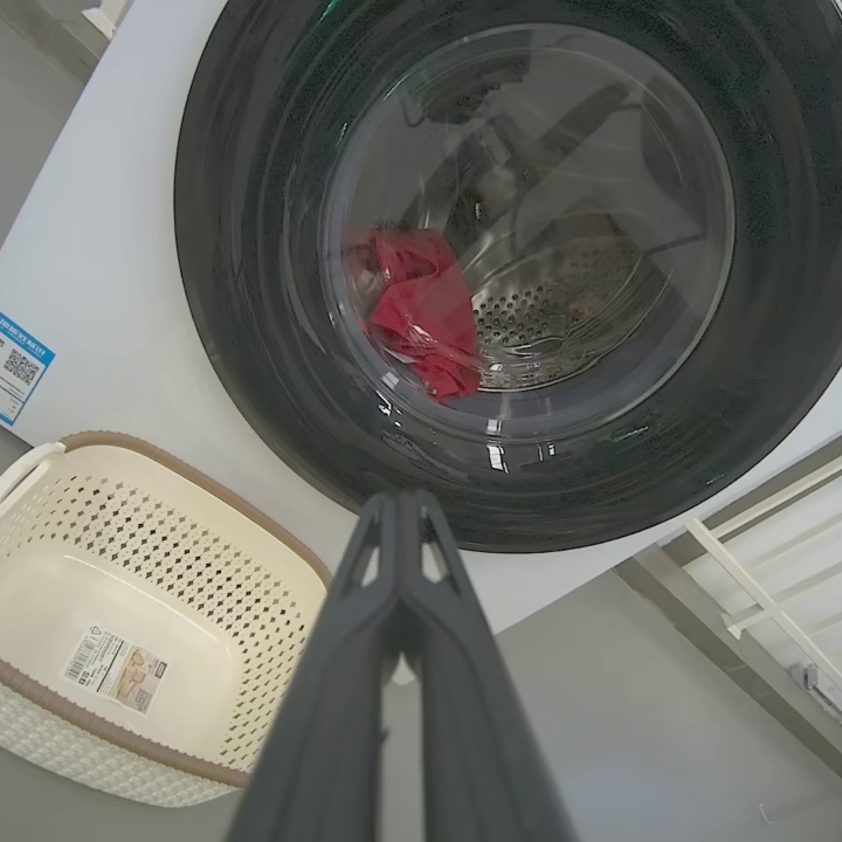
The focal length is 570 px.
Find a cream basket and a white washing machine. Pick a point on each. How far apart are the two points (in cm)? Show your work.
Cream basket: at (114, 557), depth: about 49.6 cm
White washing machine: at (435, 294), depth: about 50.1 cm
Difference in the image plane: about 36.8 cm
Depth difference = 50.1 - 49.6 = 0.5 cm
Total distance = sqrt(difference in the image plane^2 + depth difference^2) = sqrt(36.8^2 + 0.5^2) = 36.8 cm
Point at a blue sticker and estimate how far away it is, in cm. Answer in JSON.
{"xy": [4, 358], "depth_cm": 44.6}
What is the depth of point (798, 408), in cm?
39.1
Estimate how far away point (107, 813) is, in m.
0.38
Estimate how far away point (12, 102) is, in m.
0.77
